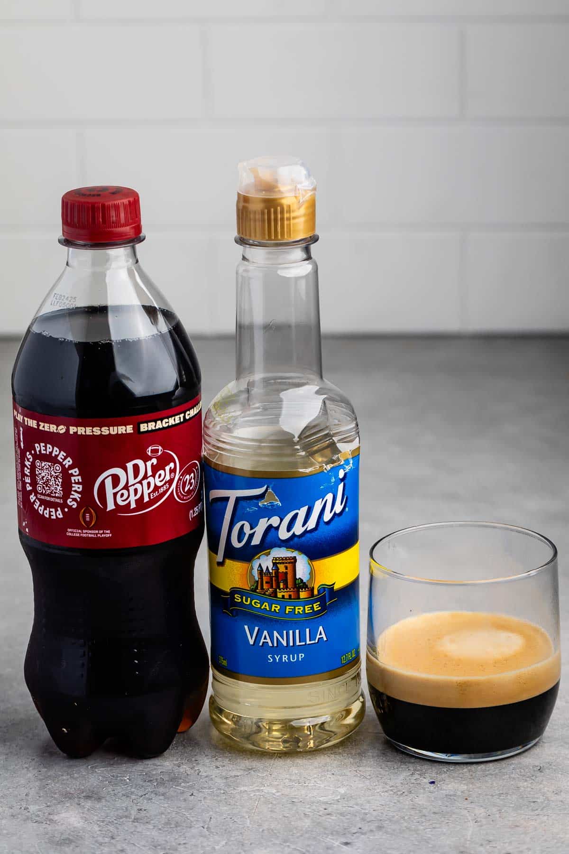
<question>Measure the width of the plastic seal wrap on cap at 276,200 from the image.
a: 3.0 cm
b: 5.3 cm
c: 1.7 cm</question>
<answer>a</answer>
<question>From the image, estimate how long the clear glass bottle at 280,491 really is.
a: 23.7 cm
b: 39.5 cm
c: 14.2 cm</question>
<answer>a</answer>
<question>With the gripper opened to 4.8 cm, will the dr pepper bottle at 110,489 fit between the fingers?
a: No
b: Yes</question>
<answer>a</answer>
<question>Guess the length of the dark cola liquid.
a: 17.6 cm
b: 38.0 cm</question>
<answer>a</answer>
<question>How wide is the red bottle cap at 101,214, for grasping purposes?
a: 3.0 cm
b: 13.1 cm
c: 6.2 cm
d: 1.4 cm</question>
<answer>a</answer>
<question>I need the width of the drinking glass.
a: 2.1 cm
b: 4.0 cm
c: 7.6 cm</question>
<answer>c</answer>
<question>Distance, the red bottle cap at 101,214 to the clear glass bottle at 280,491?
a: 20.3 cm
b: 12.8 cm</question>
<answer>b</answer>
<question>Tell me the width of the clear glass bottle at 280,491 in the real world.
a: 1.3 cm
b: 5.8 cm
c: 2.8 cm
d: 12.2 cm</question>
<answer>b</answer>
